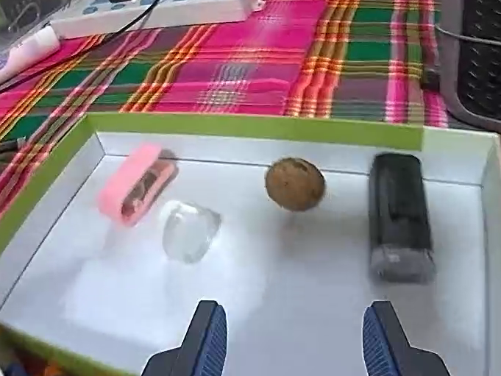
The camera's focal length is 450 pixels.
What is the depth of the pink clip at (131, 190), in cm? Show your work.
Actual size ≈ 4.6 cm
Opposite edges: (110, 218), (162, 150)
Size in pixels = √((162 − 110)² + (218 − 150)²) = 86 px
Depth = focal length × actual size ÷ size in pixels = 450 × 4.6 ÷ 86 = 24.1 cm
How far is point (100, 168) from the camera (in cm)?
27.4
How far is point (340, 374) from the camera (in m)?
0.167
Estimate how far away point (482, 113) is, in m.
0.241
